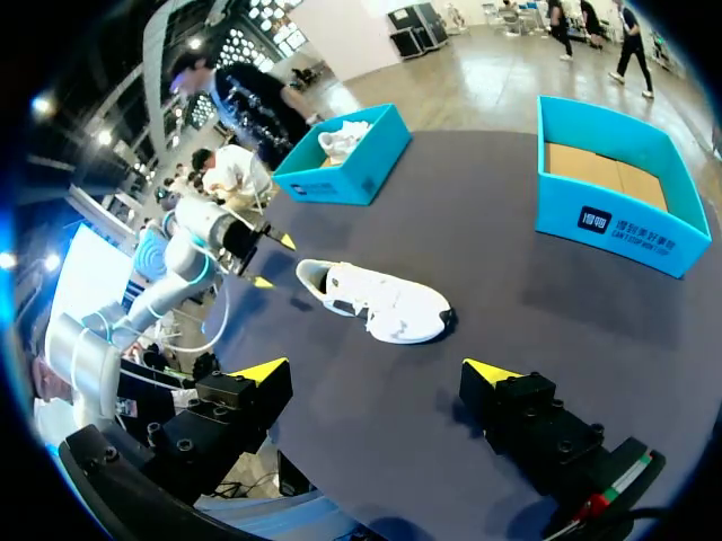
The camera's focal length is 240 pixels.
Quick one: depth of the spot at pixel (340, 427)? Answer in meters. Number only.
0.382

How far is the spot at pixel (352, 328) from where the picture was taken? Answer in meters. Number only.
0.467

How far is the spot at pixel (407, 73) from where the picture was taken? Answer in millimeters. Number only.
3101

